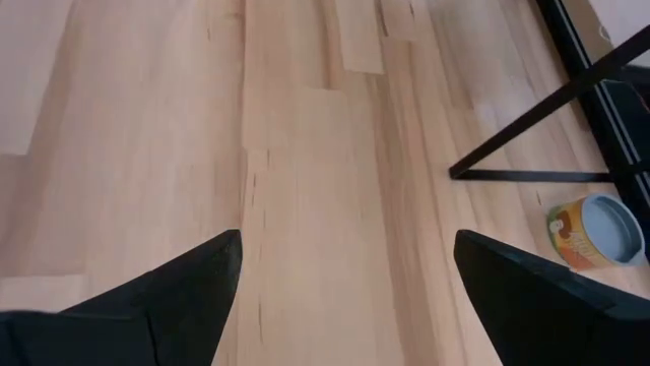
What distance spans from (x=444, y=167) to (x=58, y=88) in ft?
1.03

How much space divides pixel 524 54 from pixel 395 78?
0.20m

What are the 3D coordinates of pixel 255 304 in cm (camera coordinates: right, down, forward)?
(-4.4, 7.8, 21.6)

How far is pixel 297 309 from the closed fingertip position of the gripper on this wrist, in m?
0.13

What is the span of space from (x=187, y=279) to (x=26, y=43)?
288 millimetres

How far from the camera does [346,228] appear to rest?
25.2 centimetres

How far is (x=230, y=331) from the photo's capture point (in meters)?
0.21

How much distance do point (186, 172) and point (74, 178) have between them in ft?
0.23

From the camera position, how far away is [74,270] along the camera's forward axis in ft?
0.65

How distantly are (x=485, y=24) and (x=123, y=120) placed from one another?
1.344ft

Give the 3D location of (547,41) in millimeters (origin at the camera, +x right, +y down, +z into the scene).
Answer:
(292, -187, 420)

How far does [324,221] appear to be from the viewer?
250 millimetres

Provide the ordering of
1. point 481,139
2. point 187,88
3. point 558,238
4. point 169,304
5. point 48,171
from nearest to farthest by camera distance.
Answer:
point 169,304 → point 48,171 → point 187,88 → point 558,238 → point 481,139

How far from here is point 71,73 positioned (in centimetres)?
24.4

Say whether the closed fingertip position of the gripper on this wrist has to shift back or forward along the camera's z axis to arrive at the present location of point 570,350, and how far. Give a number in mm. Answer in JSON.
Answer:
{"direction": "back", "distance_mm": 45}

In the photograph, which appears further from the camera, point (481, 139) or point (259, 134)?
point (481, 139)

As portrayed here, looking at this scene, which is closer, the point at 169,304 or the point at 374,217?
the point at 169,304

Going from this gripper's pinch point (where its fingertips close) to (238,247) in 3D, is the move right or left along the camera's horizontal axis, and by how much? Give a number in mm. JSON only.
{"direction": "left", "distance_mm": 36}

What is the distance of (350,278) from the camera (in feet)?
0.78

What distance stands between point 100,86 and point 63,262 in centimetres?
13.1

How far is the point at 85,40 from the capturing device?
0.26 meters

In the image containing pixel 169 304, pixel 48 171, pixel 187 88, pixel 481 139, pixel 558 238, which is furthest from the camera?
pixel 481 139

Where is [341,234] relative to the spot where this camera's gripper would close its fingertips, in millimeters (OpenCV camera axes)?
(4, 18, 140)

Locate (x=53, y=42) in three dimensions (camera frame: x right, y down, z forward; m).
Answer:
(-0.206, -0.110, 0.249)

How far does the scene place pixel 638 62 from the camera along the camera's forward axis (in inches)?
6.52

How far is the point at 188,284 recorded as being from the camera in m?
0.07

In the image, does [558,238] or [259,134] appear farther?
[558,238]
